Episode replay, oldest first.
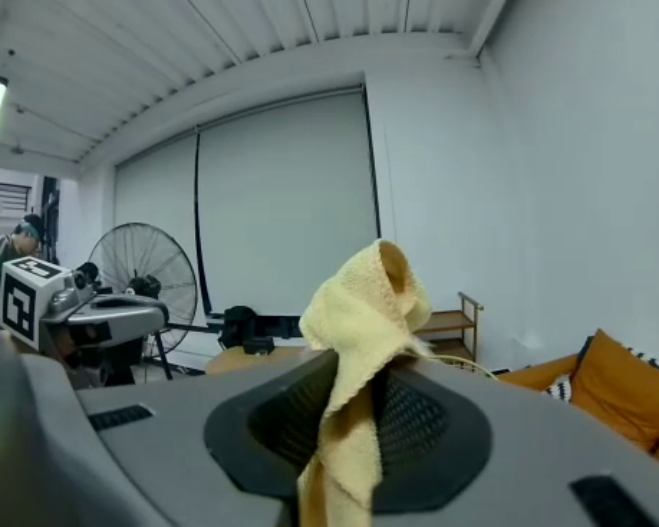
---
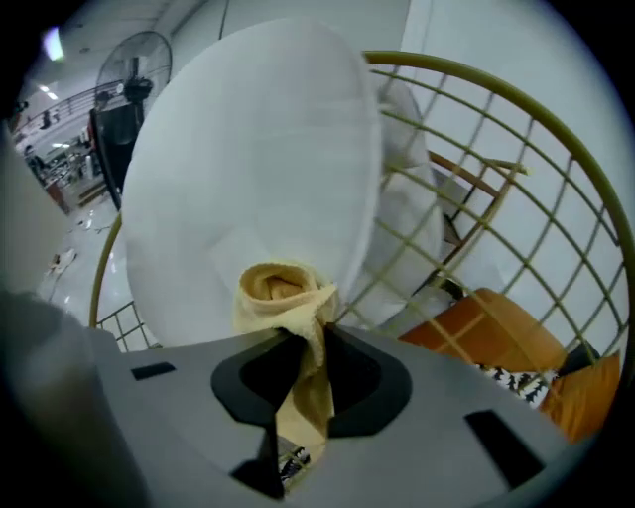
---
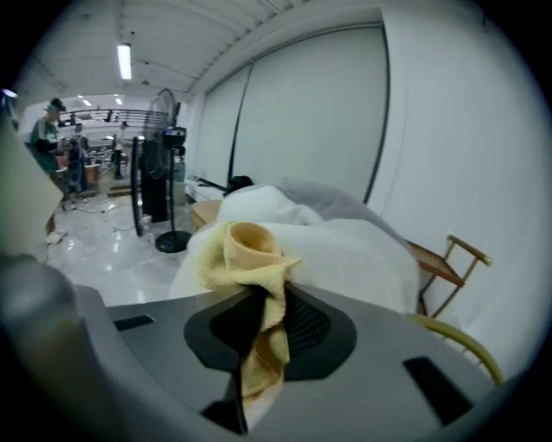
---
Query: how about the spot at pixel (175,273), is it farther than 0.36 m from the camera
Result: Yes.
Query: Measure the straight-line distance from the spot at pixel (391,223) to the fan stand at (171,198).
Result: Approximately 1.76 m.
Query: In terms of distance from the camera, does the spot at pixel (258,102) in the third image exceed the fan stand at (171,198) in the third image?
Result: Yes.
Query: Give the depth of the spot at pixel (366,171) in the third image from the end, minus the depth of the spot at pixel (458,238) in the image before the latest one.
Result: 1.15 m.
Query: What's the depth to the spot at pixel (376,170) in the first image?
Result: Approximately 1.48 m.
